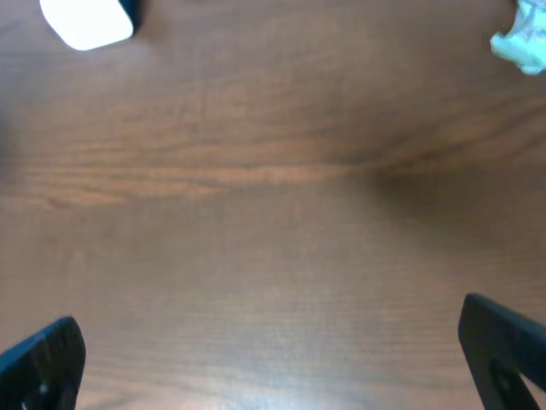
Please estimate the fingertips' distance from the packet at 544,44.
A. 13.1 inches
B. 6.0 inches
A

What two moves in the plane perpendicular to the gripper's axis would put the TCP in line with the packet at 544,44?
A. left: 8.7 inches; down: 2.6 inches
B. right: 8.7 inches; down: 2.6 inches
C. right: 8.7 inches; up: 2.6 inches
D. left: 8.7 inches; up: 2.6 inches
C

